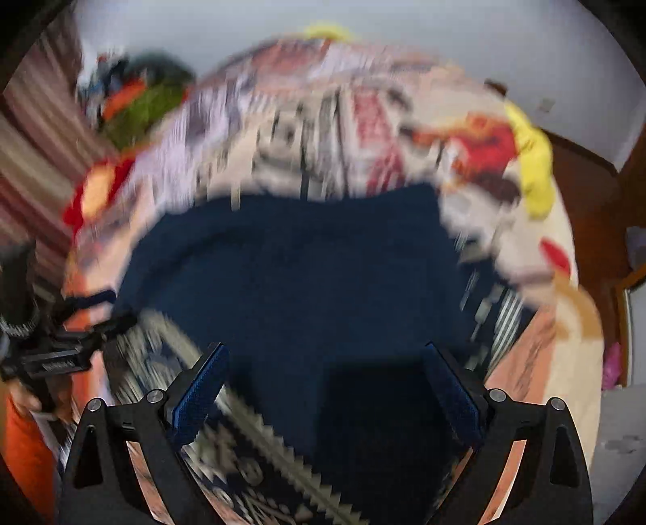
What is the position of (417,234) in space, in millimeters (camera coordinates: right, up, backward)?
(68, 28, -173)

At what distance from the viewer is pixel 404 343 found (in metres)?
0.14

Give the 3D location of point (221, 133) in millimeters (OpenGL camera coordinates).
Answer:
(-204, 274, -402)

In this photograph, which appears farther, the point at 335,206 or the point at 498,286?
the point at 335,206

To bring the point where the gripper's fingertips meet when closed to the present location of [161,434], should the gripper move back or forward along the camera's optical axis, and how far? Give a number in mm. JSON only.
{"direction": "back", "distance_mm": 83}

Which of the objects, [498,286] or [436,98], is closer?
[498,286]

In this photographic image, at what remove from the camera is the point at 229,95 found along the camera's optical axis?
1.394 feet

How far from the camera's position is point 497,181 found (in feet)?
0.70

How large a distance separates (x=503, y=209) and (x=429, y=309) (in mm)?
151

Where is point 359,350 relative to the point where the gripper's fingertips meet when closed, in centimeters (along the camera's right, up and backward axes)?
(1.9, -1.1, -1.7)

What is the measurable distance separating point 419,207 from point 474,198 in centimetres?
7.0

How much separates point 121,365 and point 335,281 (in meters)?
0.22

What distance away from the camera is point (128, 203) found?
0.35 m

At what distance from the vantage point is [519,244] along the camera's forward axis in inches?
6.22

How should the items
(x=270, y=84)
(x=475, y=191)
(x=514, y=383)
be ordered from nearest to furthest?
1. (x=514, y=383)
2. (x=475, y=191)
3. (x=270, y=84)

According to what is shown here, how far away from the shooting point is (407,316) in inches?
5.82

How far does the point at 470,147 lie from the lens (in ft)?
0.78

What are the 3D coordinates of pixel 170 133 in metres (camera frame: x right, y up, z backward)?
(-0.375, 0.336, -0.442)

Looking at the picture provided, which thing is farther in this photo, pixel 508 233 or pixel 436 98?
pixel 436 98

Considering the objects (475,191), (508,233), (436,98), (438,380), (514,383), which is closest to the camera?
(438,380)

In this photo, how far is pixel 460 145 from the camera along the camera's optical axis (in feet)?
0.78

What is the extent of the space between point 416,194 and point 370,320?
11.4 cm

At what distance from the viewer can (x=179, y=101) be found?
1162 millimetres

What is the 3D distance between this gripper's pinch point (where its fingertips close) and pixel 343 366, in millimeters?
27

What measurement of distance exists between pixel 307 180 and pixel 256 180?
2.40 inches

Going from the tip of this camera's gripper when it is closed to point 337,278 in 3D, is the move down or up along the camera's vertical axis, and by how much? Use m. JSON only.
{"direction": "up", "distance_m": 0.033}

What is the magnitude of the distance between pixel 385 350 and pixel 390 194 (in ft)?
0.42
